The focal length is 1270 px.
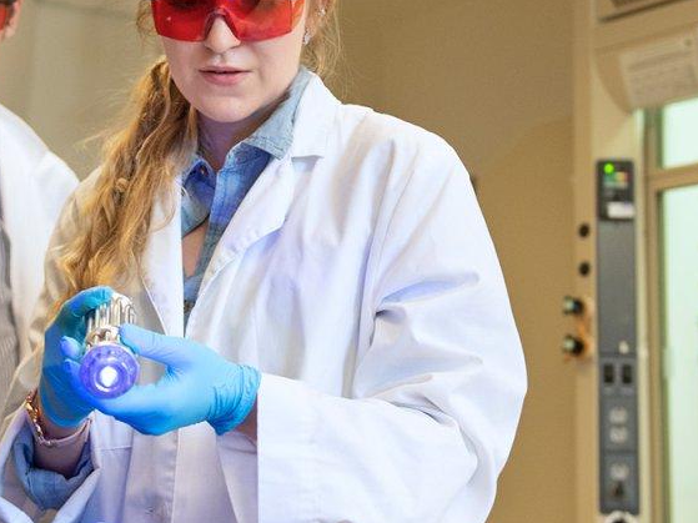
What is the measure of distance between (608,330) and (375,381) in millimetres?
2567

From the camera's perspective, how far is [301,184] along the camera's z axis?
4.60 feet

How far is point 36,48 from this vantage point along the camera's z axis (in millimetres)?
6203

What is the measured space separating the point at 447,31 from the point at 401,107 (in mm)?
430

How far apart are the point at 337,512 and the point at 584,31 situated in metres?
2.99

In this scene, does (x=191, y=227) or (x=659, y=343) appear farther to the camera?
(x=659, y=343)

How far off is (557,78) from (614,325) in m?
1.60

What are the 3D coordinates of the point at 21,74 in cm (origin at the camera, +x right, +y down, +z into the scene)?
(-150, -86, 597)

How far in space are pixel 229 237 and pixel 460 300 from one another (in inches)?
10.5

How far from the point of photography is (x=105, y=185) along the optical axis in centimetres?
151

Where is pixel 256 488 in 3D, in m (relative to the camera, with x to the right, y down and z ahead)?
(-0.08, 0.21, 1.19)

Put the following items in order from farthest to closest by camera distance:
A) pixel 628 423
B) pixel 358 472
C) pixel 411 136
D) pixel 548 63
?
pixel 548 63 → pixel 628 423 → pixel 411 136 → pixel 358 472

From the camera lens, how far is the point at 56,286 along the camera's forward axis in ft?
4.98

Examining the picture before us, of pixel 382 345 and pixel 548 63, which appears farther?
pixel 548 63

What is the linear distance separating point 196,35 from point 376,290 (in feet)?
1.09

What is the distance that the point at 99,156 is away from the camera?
5.48 feet

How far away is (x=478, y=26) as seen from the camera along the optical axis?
5.44 metres

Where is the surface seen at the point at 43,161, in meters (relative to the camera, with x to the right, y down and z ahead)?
(-0.55, -0.18, 2.33)

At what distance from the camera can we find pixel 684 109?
148 inches

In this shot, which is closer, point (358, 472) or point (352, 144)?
point (358, 472)

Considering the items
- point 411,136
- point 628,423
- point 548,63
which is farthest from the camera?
point 548,63

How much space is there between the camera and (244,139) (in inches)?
56.9

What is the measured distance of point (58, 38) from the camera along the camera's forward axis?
6275mm
